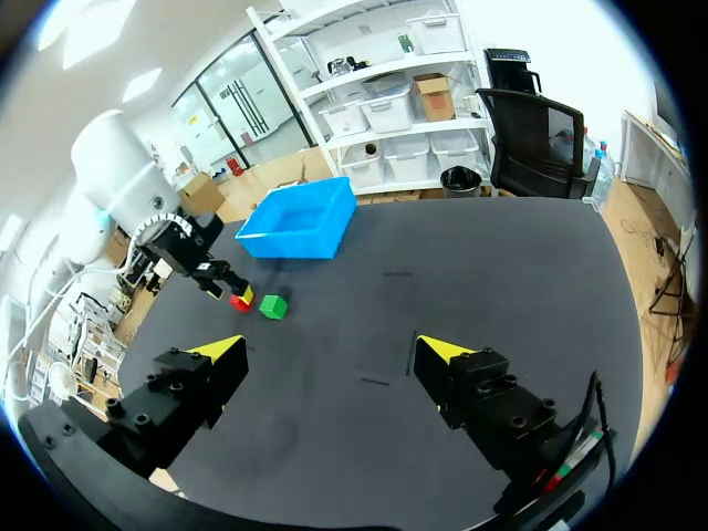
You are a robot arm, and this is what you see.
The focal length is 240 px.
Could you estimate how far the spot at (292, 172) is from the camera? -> 105.5 inches.
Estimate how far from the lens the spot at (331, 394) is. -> 10.0 inches.
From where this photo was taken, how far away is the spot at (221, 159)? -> 155.7 inches.
